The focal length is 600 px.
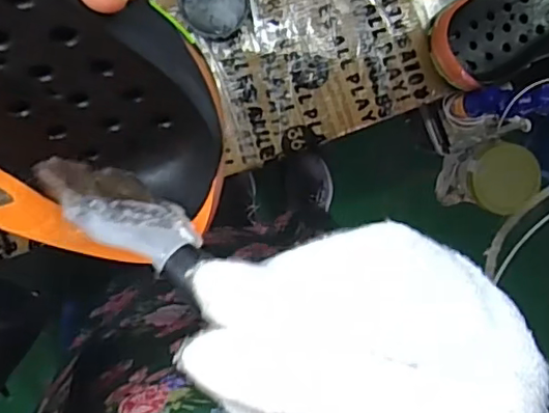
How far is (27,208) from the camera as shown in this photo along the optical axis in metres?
0.220

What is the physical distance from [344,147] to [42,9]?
3.654 feet

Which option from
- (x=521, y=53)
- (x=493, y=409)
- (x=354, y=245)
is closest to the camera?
(x=493, y=409)

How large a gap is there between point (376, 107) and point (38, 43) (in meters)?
0.418

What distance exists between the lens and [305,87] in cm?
55.8

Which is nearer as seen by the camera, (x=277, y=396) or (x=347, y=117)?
(x=277, y=396)

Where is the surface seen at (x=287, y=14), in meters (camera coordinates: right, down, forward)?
(0.012, -0.177, 0.545)

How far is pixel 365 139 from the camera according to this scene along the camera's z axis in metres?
1.236

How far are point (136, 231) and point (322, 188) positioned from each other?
1.067 m

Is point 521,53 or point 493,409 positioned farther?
point 521,53

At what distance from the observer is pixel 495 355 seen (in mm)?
173

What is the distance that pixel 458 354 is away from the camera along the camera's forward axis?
0.172 meters

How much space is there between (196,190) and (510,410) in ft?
0.432

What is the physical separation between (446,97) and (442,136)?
0.281ft

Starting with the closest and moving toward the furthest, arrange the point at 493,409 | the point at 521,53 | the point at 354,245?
the point at 493,409, the point at 354,245, the point at 521,53

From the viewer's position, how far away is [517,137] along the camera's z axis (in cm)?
122.1

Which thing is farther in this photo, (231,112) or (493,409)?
(231,112)

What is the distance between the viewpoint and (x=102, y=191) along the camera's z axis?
0.215 metres

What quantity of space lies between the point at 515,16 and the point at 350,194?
0.762m

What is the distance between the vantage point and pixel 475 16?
529 mm

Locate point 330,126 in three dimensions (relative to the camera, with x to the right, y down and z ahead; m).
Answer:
(0.054, -0.077, 0.565)

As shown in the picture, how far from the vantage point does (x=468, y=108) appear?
54.2 centimetres

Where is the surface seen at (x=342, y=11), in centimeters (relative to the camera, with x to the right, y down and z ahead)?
(6.3, -18.1, 54.6)
